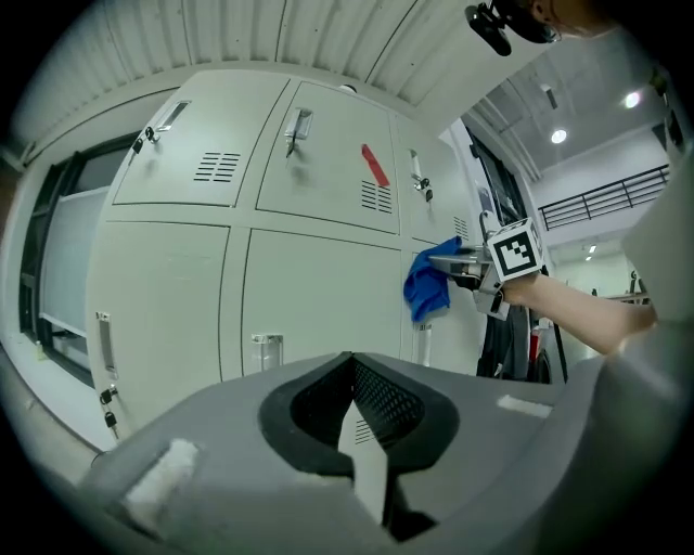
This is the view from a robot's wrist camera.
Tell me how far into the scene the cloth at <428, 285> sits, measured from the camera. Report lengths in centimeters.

30.1 centimeters

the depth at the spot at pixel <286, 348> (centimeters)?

20.4 centimeters

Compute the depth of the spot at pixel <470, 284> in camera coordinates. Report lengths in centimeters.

27.2 centimeters

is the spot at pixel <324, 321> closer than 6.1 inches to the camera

no

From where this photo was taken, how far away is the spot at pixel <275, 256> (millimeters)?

212 millimeters

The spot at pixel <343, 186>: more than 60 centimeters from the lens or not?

no

